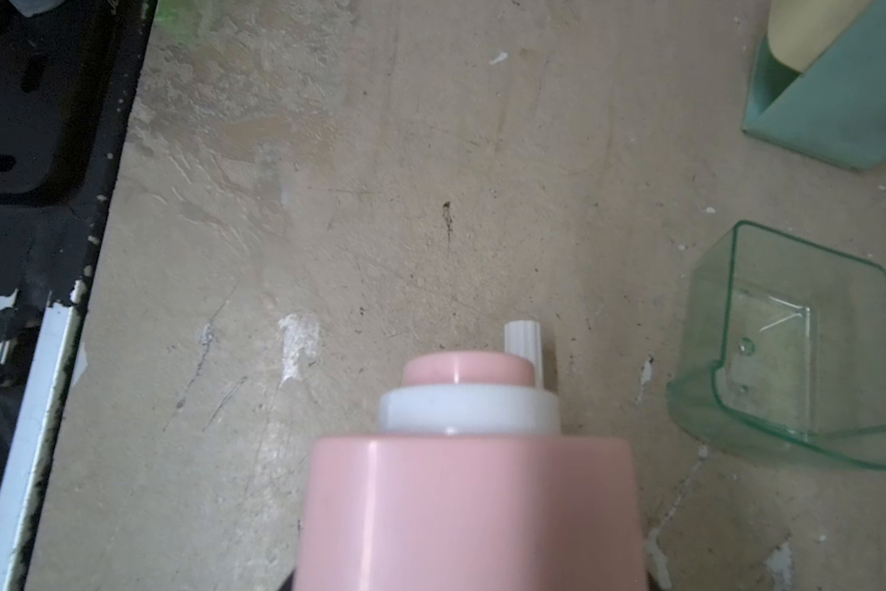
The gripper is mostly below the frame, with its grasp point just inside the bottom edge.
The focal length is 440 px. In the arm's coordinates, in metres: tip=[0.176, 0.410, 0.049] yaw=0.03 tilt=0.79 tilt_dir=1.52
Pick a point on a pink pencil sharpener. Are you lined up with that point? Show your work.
Pink pencil sharpener: at (468, 532)
Spot straight below the gripper: (464, 563)
Offset right in the picture ≈ -0.003 m
Offset up in the picture ≈ 0.010 m
Picture right, in the arm's axes = (cos(yaw), sin(yaw)) = (cos(0.03), sin(0.03)) = (1.000, 0.030)
Picture up, in the arm's axes = (-sin(yaw), cos(yaw)) = (-0.030, 1.000)
Move = offset right · picture right + offset up · picture up = -0.003 · (1.000, 0.030) + 0.010 · (-0.030, 1.000) = (-0.003, 0.010) m
Target = tip + move = (0.176, 0.410) + (-0.003, 0.010) = (0.173, 0.420) m
Distance to move = √((-0.003)² + 0.010²) = 0.010 m
Lined up (within 0.02 m)? 0.010 < 0.02, so yes
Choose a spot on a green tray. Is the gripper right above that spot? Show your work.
Green tray: at (800, 356)
Spot straight below the gripper: (464, 563)
Offset right in the picture ≈ 0.125 m
Offset up in the picture ≈ 0.055 m
Picture right, in the arm's axes = (cos(yaw), sin(yaw)) = (cos(0.03), sin(0.03)) = (1.000, 0.030)
Picture up, in the arm's axes = (-sin(yaw), cos(yaw)) = (-0.030, 1.000)
Move = offset right · picture right + offset up · picture up = 0.125 · (1.000, 0.030) + 0.055 · (-0.030, 1.000) = (0.123, 0.059) m
Target = tip + move = (0.176, 0.410) + (0.123, 0.059) = (0.299, 0.469) m
Distance to move = √(0.123² + 0.059²) = 0.136 m
Lined up (within 0.02 m)? 0.136 ≥ 0.02, so no
